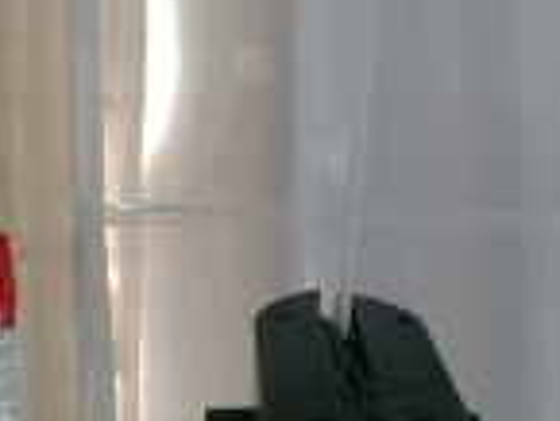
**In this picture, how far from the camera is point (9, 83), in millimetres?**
Around 277 mm

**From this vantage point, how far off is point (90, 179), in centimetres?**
Around 27.5 cm

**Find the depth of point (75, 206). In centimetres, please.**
Around 27.5 cm

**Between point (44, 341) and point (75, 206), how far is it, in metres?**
Around 0.046 m

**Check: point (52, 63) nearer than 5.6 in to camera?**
No

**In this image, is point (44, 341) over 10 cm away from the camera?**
Yes

